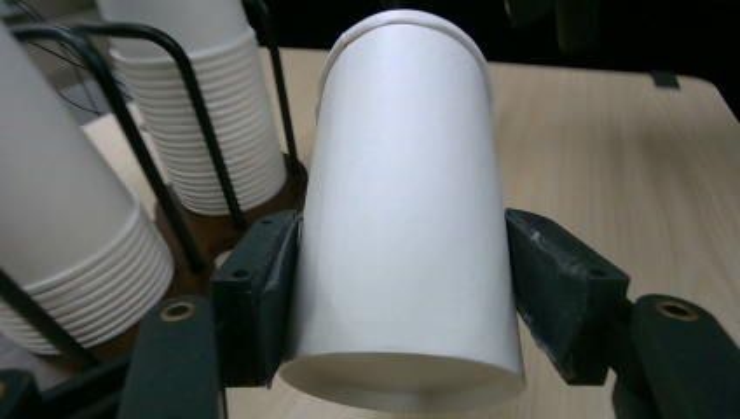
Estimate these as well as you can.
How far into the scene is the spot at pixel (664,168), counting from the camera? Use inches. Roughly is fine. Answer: Around 11 in
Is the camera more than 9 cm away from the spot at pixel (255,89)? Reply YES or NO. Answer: YES
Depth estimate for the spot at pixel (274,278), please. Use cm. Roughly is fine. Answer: Around 7 cm
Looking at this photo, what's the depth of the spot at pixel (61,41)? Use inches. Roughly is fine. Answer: Around 6 in
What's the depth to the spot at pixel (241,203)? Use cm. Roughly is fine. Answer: Around 24 cm
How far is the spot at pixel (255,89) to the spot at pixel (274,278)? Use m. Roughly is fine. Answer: Around 0.17 m
